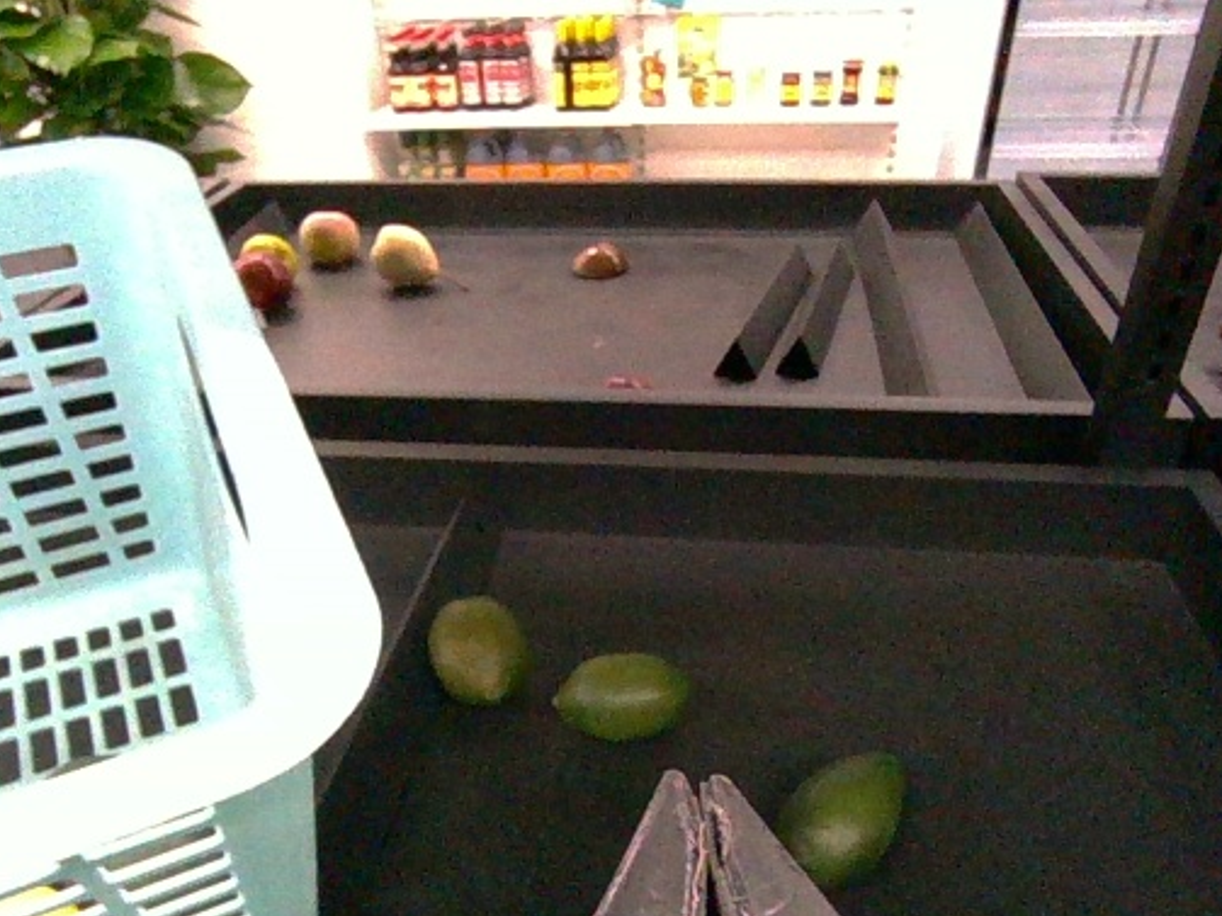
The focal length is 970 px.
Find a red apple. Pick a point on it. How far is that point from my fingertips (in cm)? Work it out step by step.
Where the fingertips would meet: at (690, 809), depth ~ 10.0 cm
Red apple: at (266, 278), depth ~ 122.9 cm
Ahead = object depth - fingertip depth = 122.9 - 10.0 = 112.9 cm
Right of the fingertips ~ -45.3 cm
Down from the fingertips ~ -42.4 cm
Distance = sqrt(ahead**2 + right**2 + down**2) = sqrt(112.9**2 + (-45.3)**2 + (-42.4)**2) = 128.8 cm
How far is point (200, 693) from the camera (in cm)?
40.5
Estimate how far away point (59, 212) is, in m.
0.337
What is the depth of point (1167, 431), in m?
0.823
